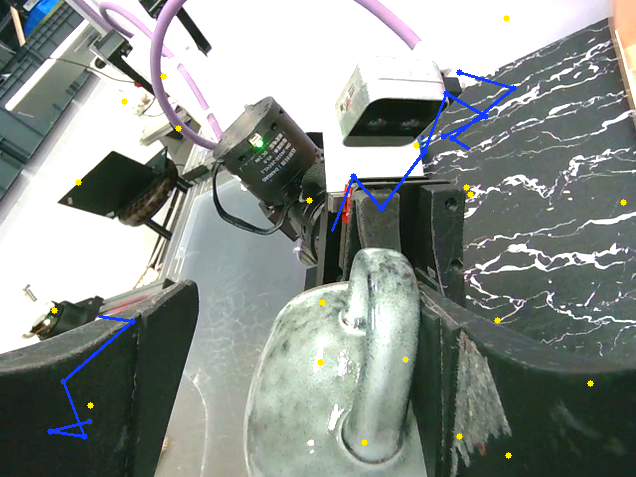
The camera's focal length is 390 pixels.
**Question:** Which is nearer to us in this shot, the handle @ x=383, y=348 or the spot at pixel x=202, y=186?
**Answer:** The handle @ x=383, y=348.

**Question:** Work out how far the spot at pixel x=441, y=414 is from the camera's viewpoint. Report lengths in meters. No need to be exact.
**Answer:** Approximately 0.10 metres.

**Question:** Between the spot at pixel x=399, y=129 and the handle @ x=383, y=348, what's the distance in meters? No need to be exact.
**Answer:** Approximately 0.12 metres.

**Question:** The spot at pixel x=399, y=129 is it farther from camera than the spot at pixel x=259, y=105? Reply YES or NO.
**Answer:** NO.

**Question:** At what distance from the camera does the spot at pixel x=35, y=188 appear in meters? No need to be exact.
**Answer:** Approximately 2.09 metres.

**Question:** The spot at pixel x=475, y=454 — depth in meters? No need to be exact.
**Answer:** Approximately 0.08 metres.

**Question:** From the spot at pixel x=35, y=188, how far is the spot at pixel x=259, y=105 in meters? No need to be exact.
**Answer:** Approximately 2.38 metres.

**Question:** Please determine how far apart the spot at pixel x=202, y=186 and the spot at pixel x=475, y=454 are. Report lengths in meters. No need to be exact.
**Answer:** Approximately 1.07 metres.

